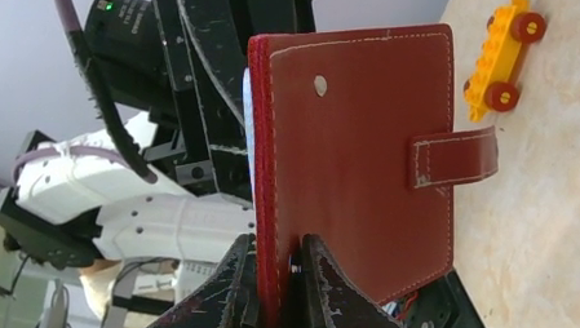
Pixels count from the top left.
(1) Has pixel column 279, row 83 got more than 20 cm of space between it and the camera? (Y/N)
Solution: N
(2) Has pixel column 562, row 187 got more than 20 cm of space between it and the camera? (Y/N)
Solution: Y
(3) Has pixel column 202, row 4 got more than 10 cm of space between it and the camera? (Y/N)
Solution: Y
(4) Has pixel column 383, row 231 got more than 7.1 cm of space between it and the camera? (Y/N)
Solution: Y
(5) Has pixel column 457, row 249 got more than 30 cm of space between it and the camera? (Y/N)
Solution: Y
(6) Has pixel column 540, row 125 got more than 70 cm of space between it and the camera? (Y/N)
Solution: N
